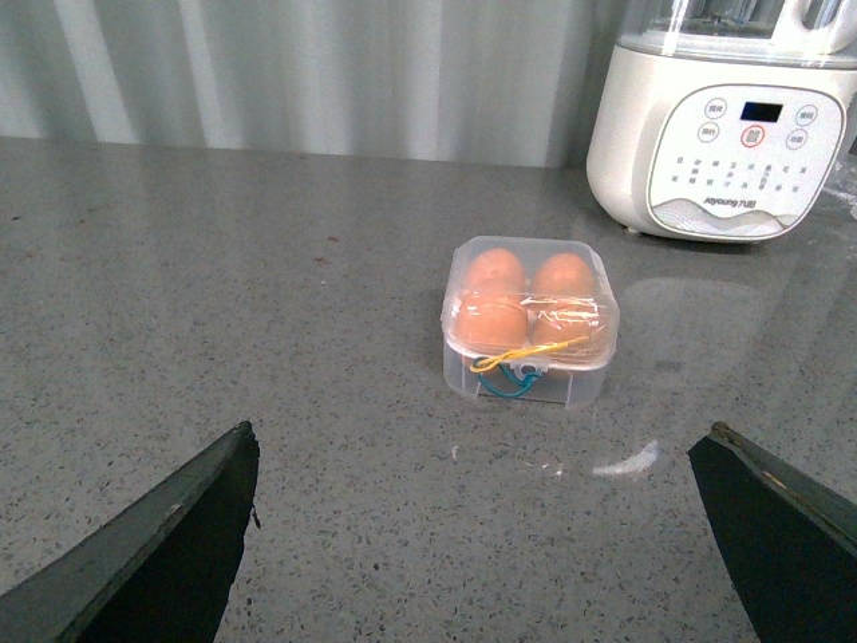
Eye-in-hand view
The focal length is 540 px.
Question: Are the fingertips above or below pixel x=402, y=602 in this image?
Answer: The fingertips appear above pixel x=402, y=602 in the image.

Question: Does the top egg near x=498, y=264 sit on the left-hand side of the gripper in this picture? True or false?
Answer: False.

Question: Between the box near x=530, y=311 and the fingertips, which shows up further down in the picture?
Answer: In the picture, the fingertips appear further down.

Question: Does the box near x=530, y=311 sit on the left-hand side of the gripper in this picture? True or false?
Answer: False.

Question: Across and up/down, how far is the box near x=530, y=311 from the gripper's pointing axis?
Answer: Move the gripper 2 inches right and 3 inches down.

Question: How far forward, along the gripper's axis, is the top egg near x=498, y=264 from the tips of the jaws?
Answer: Around 9 inches to go.

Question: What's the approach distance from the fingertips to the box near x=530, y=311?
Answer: The box near x=530, y=311: 7 inches.

